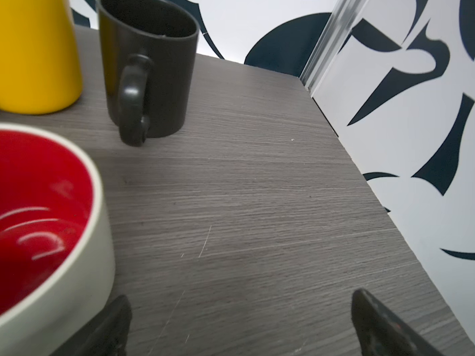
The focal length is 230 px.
Prompt: how to center the jaws on the black mug @ (157, 101)? left or right, up or down, how much
Response: 2.9 inches left, 1.9 inches up

Prompt: What distance along the pointing axis separates the jaws from the yellow mug @ (2, 11)?
Response: 4.4 inches

Prompt: Is the gripper going to be short of the black mug @ (157, 101) even after moving 10 inches in the direction it points? Reply YES or NO.
Response: NO

Prompt: Operator question: how far should I jog the arm left/right and up/down to center on the yellow mug @ (2, 11)?
Response: 5.9 inches left, 4.2 inches up

Prompt: In gripper coordinates, how is the handle @ (130, 100) offset from the fingertips?
Response: 3.0 inches left, 2.2 inches up, 4.1 inches forward

